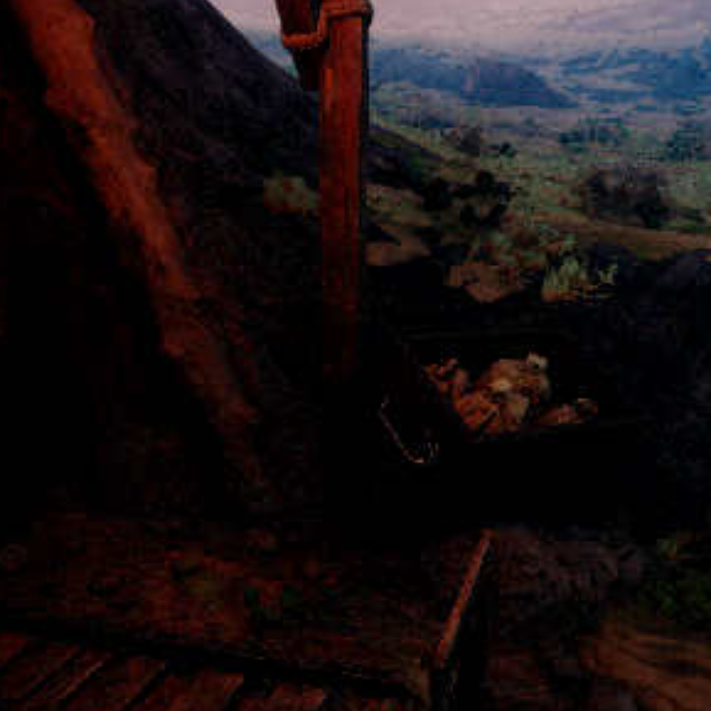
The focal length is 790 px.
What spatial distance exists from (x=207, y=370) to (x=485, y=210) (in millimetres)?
4825

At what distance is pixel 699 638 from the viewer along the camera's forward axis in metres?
4.59

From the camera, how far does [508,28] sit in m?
85.9

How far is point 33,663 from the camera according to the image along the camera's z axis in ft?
11.8

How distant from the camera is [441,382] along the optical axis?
515 cm

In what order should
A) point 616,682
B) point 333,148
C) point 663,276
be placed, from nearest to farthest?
1. point 616,682
2. point 333,148
3. point 663,276

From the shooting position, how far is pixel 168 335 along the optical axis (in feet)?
17.3

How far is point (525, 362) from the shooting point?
538 cm

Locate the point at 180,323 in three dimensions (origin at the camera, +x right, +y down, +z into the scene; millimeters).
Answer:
(-1153, -161, 5281)

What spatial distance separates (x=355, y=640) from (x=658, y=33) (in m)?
80.1

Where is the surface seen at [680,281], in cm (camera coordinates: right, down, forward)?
(284, -57, 721)

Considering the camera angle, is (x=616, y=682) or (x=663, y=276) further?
(x=663, y=276)

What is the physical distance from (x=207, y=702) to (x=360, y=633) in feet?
3.68

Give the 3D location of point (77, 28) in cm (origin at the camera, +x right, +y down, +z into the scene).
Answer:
(-173, -194, 530)

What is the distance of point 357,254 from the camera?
5.24 meters

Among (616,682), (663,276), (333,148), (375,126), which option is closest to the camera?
(616,682)

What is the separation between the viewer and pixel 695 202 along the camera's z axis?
532 inches

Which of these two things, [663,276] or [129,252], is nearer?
[129,252]

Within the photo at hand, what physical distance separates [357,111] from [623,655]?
3.55 metres

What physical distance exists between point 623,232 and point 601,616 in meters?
4.57

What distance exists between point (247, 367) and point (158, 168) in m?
1.49

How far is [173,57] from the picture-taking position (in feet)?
26.3

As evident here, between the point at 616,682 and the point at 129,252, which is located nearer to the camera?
the point at 616,682
